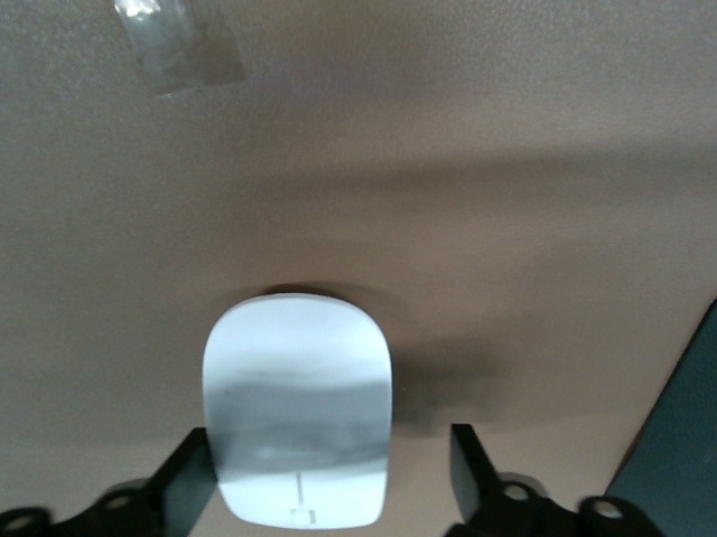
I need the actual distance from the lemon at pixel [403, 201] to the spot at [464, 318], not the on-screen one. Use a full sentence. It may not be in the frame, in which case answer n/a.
n/a

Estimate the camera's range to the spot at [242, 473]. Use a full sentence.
Relative to the camera, the spot at [242, 473] sits at a depth of 5.6 in.

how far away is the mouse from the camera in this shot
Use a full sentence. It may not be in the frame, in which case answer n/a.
Relative to the camera, the mouse sits at a depth of 5.3 in.

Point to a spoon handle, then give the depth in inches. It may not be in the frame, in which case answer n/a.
n/a

